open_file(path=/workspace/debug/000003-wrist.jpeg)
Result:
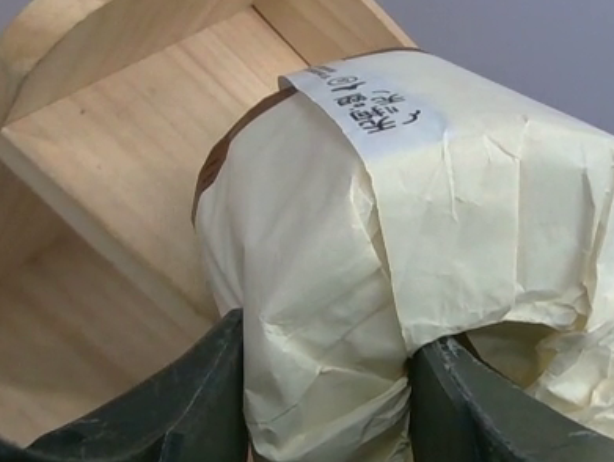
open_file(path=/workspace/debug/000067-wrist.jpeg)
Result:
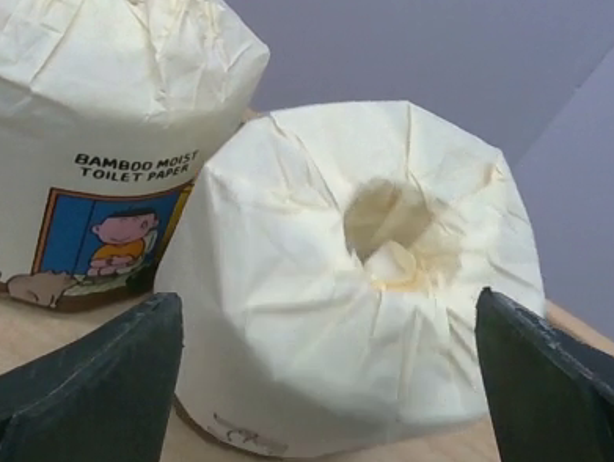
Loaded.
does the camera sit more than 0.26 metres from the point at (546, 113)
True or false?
true
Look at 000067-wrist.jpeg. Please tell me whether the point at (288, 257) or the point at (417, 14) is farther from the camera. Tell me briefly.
That's the point at (417, 14).
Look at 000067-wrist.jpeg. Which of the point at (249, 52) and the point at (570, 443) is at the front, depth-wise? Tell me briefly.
The point at (570, 443) is closer.
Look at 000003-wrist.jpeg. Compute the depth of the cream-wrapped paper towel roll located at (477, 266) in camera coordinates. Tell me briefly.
0.12 metres.
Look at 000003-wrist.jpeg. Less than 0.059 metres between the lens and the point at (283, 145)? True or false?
false
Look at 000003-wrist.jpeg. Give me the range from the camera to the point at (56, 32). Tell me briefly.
The point at (56, 32) sits about 0.19 metres away.
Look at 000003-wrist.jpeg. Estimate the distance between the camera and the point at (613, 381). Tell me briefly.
Roughly 0.13 metres.
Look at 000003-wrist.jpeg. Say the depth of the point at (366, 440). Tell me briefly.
0.12 metres.
